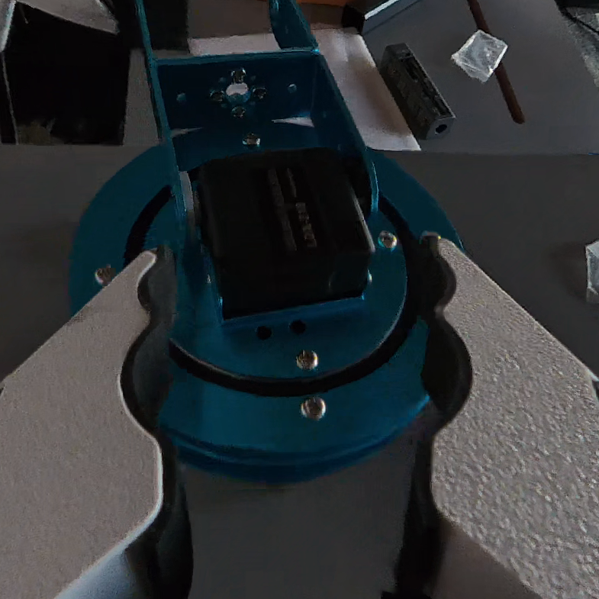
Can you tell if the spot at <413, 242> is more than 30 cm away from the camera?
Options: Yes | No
No
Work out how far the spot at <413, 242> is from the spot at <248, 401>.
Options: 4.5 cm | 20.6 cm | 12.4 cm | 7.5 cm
7.5 cm
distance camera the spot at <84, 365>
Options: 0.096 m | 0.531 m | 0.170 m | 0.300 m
0.096 m
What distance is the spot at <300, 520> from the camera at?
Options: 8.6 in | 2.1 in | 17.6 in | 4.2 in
8.6 in
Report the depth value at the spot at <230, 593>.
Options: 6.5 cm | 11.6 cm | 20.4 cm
20.4 cm
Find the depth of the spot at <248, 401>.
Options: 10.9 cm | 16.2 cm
16.2 cm
